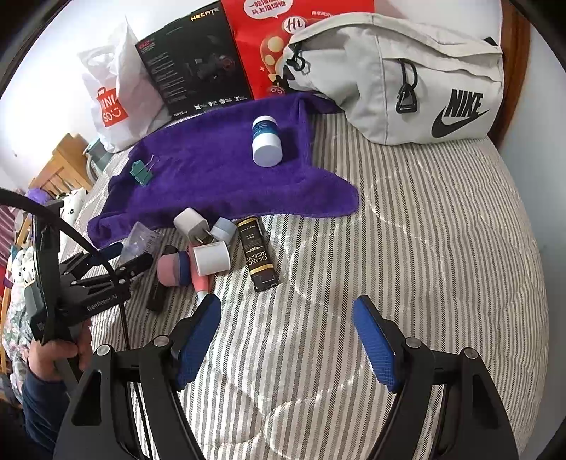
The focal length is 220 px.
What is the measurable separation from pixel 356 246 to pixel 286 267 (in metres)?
0.069

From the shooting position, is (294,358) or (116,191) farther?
(116,191)

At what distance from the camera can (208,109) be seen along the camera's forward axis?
0.390 meters

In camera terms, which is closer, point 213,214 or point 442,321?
point 442,321

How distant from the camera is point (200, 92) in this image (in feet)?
1.141

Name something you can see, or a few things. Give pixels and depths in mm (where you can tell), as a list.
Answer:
- grey Nike bag (406, 78): 162 mm
- red bag (262, 46)
- white Miniso bag (117, 106)
- black Hecate box (191, 64)

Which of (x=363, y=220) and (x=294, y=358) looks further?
(x=363, y=220)

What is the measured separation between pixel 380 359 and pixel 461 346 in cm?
14.4

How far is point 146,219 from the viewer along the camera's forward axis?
0.767 feet

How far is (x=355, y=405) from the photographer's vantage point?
134 millimetres

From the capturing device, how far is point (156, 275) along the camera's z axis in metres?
0.218

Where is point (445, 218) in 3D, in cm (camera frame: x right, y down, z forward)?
(17.4, -2.5, 19.4)

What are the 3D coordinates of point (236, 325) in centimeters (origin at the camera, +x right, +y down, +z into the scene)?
(-4.7, 7.7, 18.4)

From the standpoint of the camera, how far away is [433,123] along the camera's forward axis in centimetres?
20.1

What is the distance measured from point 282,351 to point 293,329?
0.022 meters

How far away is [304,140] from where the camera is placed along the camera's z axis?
235 millimetres

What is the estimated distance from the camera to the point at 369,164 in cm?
24.5

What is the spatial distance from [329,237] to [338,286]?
5.0 centimetres
